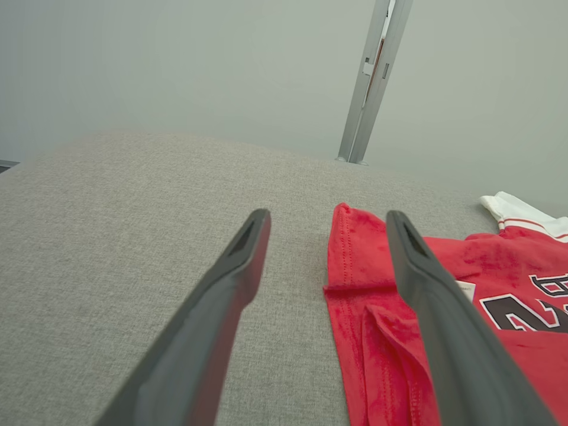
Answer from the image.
<question>Which object, the surface at <318, 30> or the garment at <561, 378>, has more distance to the camera? Answer in a sentence.</question>
<answer>Of the two, the surface at <318, 30> and the garment at <561, 378>, the farther is the surface at <318, 30>.</answer>
<question>camera to the surface at <223, 87> distance pls
Answer in a sentence.</question>
<answer>From the viewpoint of this photo, the surface at <223, 87> is 729 mm away.</answer>
<question>what's the real distance the garment at <561, 378> to the surface at <318, 30>
Answer in a sentence.</question>
<answer>Measured point to point, the garment at <561, 378> and the surface at <318, 30> are 713 mm apart.</answer>
<question>For the surface at <242, 120> and the surface at <325, 168>, whose distance to the camera is larger? Answer in a sentence.</question>
<answer>Depth comparison of the surface at <242, 120> and the surface at <325, 168>: the farther is the surface at <242, 120>.</answer>
<question>Please report how much more distance separates the camera from the surface at <480, 115> than from the surface at <377, 351>. Answer in a sentence.</question>
<answer>The additional distance from the camera to the surface at <480, 115>, beyond the surface at <377, 351>, is 508 mm.</answer>
